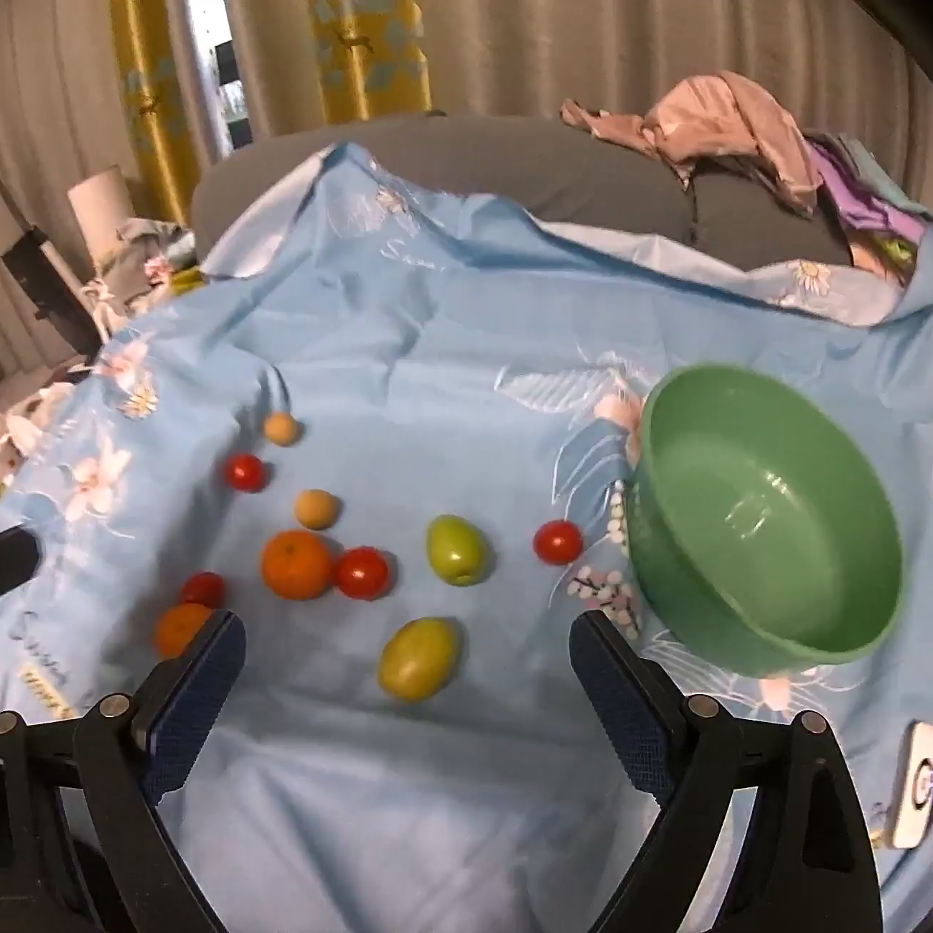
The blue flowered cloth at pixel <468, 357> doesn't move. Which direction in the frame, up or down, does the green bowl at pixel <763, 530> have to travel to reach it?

up

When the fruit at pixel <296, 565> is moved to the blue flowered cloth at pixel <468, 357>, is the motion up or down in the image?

up

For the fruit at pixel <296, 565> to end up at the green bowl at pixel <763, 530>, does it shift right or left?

right

